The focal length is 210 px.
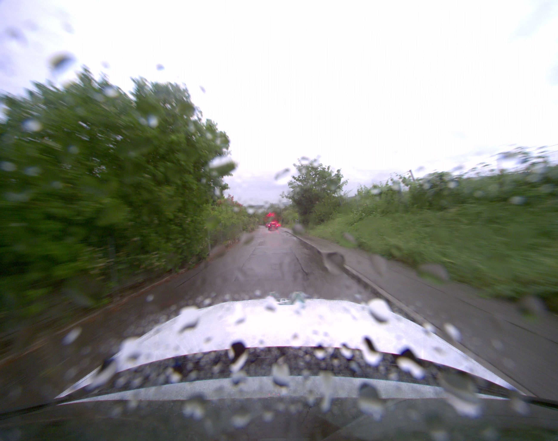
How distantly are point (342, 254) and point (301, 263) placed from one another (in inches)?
68.8

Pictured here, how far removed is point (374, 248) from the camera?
7.14 metres

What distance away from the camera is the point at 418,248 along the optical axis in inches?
211

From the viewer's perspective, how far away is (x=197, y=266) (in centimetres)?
691

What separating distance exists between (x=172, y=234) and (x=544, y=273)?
7468mm

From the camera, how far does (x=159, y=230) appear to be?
485 cm

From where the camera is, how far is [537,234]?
398 cm

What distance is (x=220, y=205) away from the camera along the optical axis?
1903 centimetres

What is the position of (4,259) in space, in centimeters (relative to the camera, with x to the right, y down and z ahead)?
(-355, 50, 266)

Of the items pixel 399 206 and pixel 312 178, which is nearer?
pixel 399 206

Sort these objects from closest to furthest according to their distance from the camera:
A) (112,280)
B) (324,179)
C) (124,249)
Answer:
1. (112,280)
2. (124,249)
3. (324,179)

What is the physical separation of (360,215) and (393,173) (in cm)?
312

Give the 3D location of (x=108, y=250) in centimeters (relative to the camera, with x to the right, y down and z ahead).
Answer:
(-308, 54, 367)

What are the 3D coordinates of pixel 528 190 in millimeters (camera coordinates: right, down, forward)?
(5581, -639, 4737)

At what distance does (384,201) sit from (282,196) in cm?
1304

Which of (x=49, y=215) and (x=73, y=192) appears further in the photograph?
(x=73, y=192)

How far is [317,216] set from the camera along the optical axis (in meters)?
20.4

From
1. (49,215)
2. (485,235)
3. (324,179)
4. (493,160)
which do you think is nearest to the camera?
(49,215)

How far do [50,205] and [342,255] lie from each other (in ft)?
24.0

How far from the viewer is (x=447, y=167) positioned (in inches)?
278

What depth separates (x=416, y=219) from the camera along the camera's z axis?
767 centimetres

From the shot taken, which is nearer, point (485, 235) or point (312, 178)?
point (485, 235)

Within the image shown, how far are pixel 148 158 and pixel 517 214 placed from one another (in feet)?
25.6
